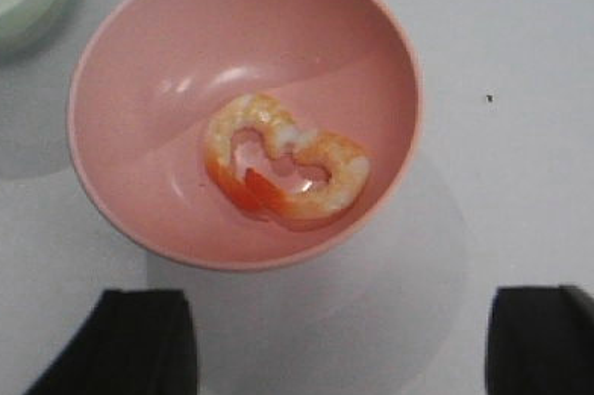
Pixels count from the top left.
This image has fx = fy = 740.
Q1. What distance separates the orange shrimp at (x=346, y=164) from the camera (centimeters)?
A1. 31.3 centimeters

